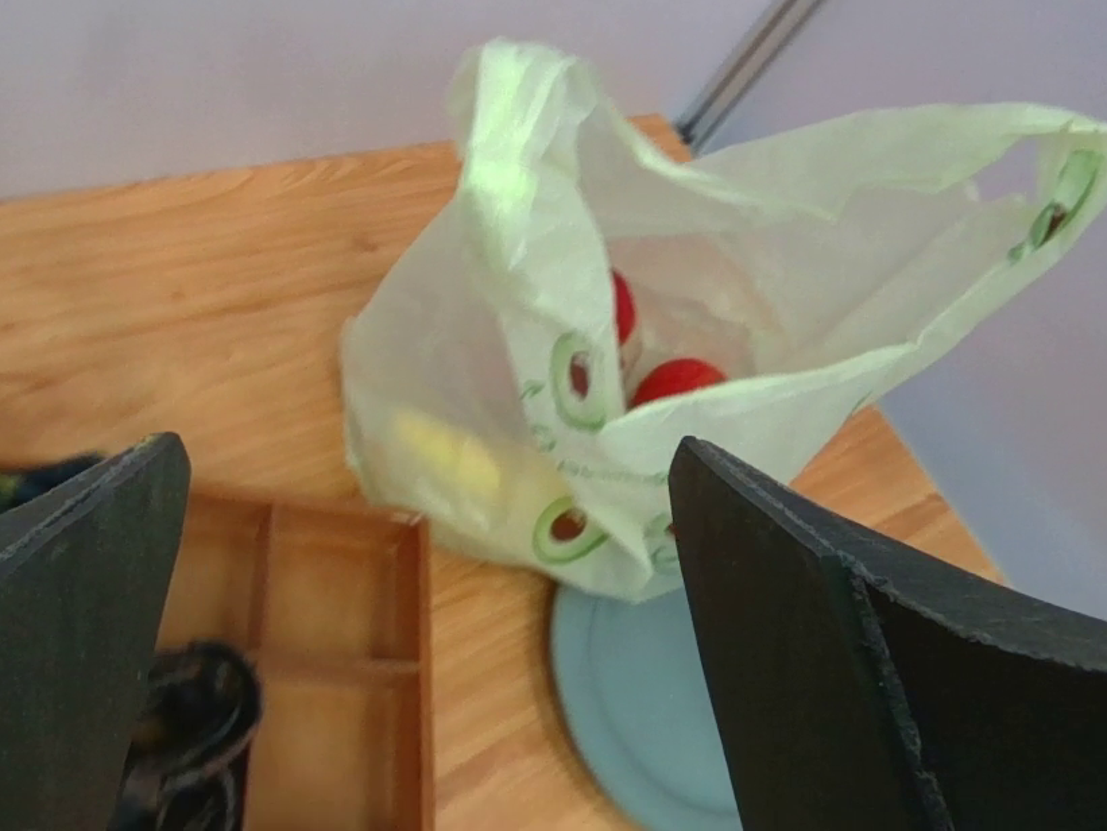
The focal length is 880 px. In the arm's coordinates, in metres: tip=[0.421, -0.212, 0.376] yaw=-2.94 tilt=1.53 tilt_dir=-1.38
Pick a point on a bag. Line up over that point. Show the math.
Bag: pixel (499, 306)
Going straight down, the gripper lands at: (193, 791)
Error right in the picture ≈ 0.068 m
Error up in the picture ≈ 0.147 m
Picture right, in the arm's axes = (cos(yaw), sin(yaw)) = (cos(-2.94), sin(-2.94)) = (-0.980, -0.200)
Picture up, in the arm's axes = (-sin(yaw), cos(yaw)) = (0.200, -0.980)
Move = error right × picture right + error up × picture up = 0.068 × (-0.980, -0.200) + 0.147 × (0.200, -0.980) = (-0.037, -0.158) m
New position = tip + move = (0.421, -0.212) + (-0.037, -0.158) = (0.384, -0.370) m
Length of the move = √((-0.037)² + (-0.158)²) = 0.162 m
Already lined up (within 0.02 m)? 0.162 ≥ 0.02, so no
